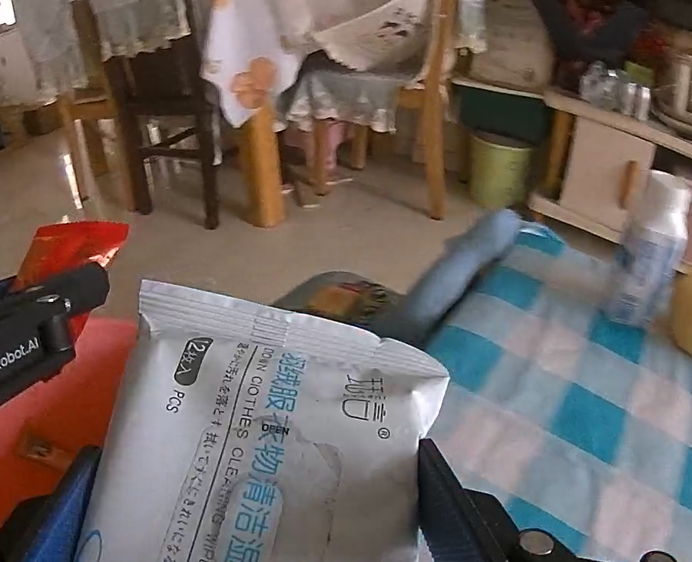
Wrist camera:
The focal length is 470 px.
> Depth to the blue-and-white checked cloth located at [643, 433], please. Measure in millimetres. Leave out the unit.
279
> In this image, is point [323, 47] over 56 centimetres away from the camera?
yes
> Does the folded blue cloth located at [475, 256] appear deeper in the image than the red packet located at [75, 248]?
yes
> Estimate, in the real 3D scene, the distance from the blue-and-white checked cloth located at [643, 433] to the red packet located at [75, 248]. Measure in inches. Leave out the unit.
14
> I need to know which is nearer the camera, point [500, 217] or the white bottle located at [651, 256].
white bottle located at [651, 256]
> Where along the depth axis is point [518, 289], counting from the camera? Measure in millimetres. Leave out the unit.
415
